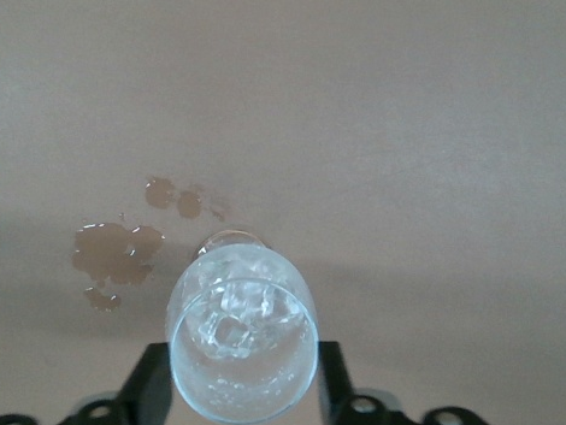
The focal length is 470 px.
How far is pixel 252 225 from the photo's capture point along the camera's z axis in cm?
39.1

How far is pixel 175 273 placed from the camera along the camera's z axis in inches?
15.15

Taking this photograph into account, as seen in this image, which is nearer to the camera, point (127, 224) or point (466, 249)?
point (127, 224)

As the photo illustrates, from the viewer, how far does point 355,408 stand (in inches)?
4.51

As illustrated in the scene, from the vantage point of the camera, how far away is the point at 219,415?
181 mm

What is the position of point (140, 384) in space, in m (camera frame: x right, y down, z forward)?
(-0.039, 0.047, 0.129)

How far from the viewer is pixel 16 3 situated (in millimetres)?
358

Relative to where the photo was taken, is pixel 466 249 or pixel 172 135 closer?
pixel 172 135

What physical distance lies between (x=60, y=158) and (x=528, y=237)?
405 mm

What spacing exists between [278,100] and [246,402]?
261 millimetres

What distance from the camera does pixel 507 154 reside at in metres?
0.411

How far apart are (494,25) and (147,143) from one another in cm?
31.6

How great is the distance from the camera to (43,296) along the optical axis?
0.375m

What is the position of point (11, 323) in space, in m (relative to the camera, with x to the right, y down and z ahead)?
(-0.220, 0.090, 0.373)

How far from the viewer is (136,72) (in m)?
0.372

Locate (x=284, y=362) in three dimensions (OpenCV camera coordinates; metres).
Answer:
(0.001, 0.064, 0.201)

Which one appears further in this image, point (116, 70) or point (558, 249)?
point (558, 249)

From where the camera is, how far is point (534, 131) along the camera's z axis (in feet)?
1.354

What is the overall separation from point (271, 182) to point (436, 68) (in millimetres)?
174

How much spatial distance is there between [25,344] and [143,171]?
0.558 feet

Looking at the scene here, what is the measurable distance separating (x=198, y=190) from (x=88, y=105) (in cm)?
11.2
